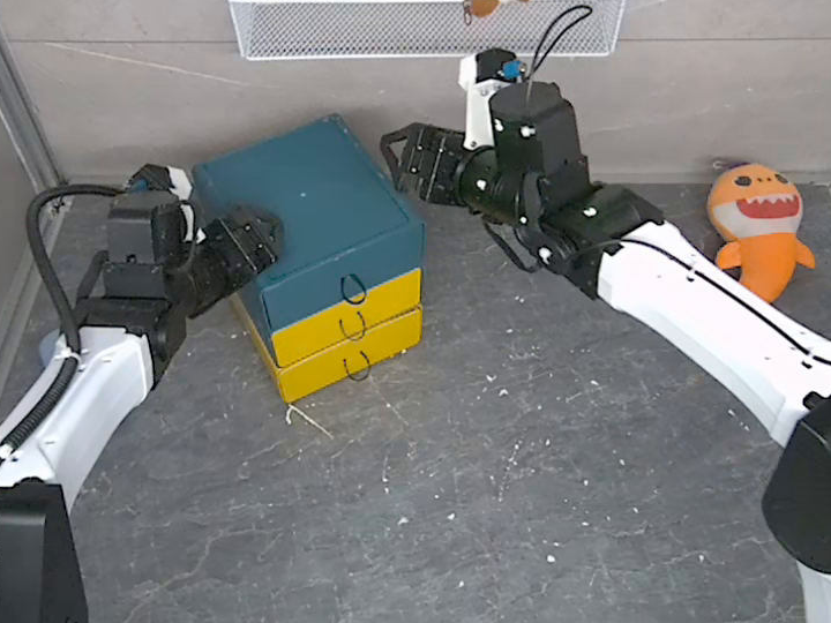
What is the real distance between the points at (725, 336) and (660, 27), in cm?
61.9
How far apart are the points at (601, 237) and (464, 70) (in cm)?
23.5
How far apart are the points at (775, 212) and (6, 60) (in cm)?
101.7
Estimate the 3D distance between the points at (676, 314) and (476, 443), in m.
0.422
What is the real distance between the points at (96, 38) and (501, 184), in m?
0.643
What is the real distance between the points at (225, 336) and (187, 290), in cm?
33.5
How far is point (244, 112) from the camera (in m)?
1.176
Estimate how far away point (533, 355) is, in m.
1.047
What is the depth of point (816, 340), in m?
0.547
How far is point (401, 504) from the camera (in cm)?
91.9
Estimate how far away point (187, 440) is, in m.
0.974
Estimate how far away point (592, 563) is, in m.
0.878
